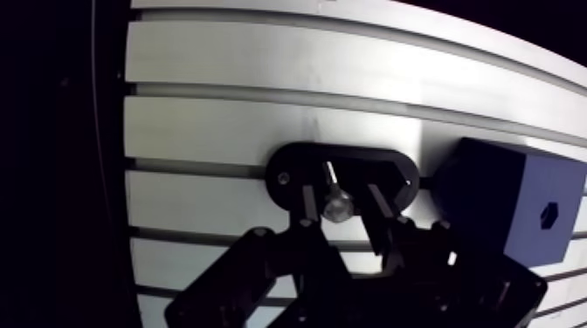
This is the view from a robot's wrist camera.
1. From where this photo was taken, how far away is the point at (314, 112) in cm?
Close to 21 cm.
2. From where this photo was taken, how far away is the point at (201, 182) in cm?
Close to 21 cm.
3. From where this photo was taken, how far away is the point at (283, 33) in cm?
Close to 20 cm.
4. From where this photo was taken, how far away is the bolt at (334, 208) in cm?
Close to 17 cm.
